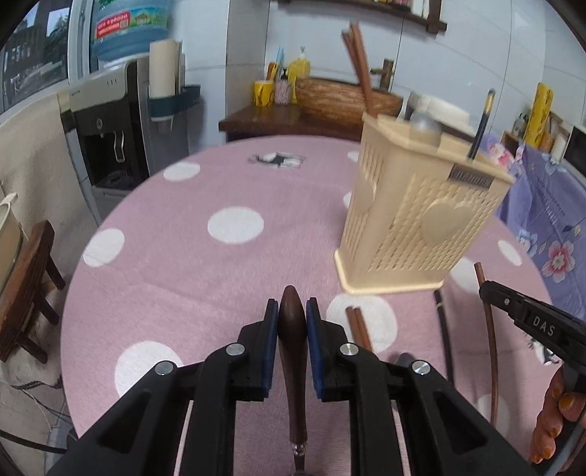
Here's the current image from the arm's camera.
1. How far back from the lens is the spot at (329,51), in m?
Around 0.781 metres.
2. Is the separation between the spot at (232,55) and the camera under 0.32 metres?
No.
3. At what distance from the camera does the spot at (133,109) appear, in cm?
About 44.4 centimetres from the camera.
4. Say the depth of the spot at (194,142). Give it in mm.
About 776 millimetres.
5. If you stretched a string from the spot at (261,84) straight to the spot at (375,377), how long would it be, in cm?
It comes to 99.6 centimetres.
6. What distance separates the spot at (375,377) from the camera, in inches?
Its depth is about 2.4 inches.
